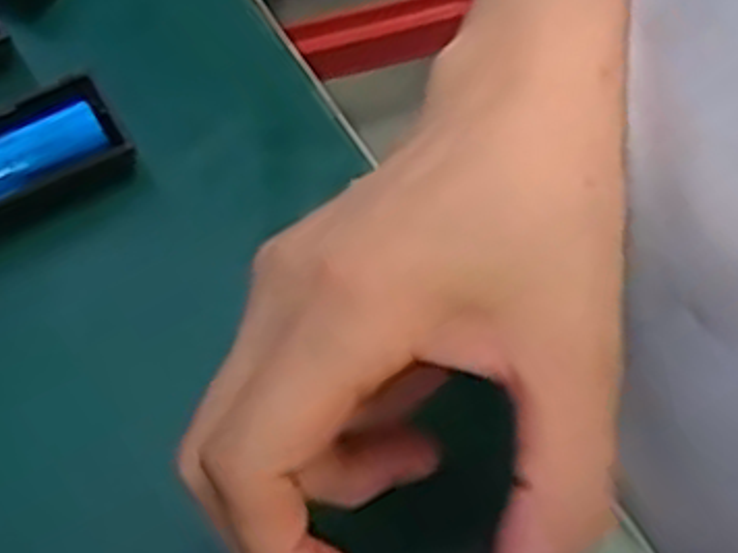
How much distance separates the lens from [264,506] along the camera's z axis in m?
0.271

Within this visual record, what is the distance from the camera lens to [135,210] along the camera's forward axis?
1.375ft

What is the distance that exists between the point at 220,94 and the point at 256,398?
7.37 inches

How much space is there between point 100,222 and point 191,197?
0.030 meters

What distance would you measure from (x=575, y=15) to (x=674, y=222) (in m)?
0.064

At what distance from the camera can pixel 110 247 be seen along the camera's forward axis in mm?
413

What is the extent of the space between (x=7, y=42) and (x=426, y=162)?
0.643ft

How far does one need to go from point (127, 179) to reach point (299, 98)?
6.4 cm

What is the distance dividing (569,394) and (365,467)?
0.060 metres

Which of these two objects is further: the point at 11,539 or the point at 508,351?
the point at 11,539

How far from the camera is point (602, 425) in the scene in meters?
0.277

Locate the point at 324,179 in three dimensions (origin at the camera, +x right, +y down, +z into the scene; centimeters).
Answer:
(-1.5, -3.2, 42.4)

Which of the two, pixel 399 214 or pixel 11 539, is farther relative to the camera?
pixel 11 539

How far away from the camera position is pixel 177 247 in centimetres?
41.5

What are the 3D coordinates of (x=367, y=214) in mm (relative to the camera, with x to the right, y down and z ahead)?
(0, -14, 294)

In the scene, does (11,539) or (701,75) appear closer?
(701,75)

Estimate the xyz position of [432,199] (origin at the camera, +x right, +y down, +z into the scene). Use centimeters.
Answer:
(1.4, -1.8, 29.1)

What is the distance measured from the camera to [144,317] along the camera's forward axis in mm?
407

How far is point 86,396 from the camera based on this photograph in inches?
15.71

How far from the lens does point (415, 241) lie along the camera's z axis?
27.9 cm

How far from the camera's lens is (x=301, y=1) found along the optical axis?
4.392 ft
